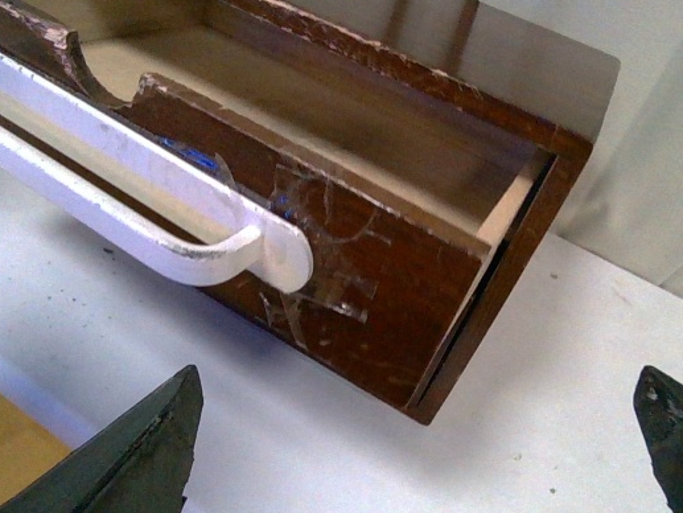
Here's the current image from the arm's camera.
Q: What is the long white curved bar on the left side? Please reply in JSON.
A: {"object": "handle"}
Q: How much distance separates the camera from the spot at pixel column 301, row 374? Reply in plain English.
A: 364 mm or so.
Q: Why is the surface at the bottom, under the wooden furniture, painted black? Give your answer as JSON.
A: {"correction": "The surface under the wooden furniture is not black; it is whitish, with a few small dark specks."}
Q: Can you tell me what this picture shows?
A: An open, empty wooden drawer sits partly pulled out over a pale surface, with dark gripper fingers at the lower edges of the view.
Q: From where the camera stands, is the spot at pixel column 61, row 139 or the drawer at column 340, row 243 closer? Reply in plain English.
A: Pretty sure it's the drawer at column 340, row 243.
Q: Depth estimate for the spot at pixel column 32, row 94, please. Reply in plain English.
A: About 222 mm from the camera.
